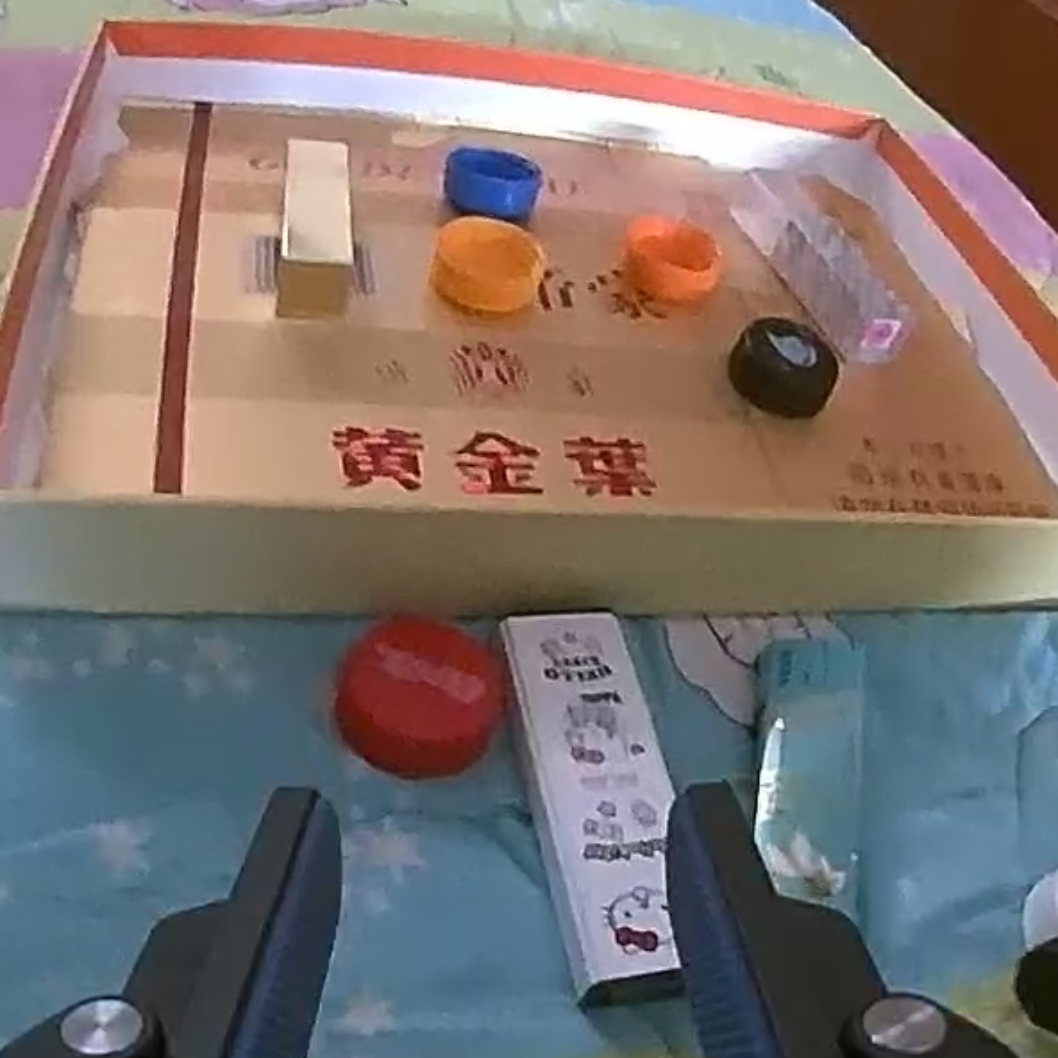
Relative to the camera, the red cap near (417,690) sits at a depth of 0.197 meters.
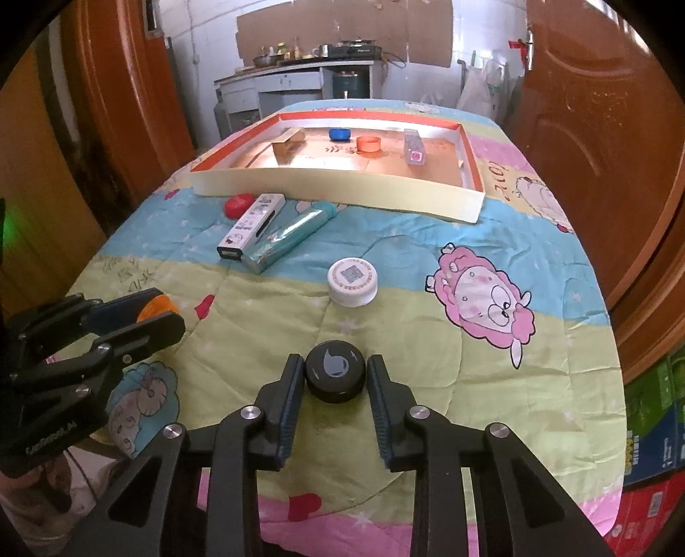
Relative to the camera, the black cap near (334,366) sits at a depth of 0.119 meters.
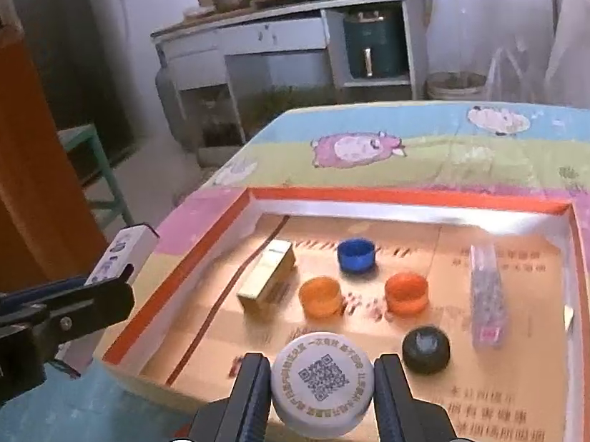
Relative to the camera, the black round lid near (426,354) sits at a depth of 0.252 meters.
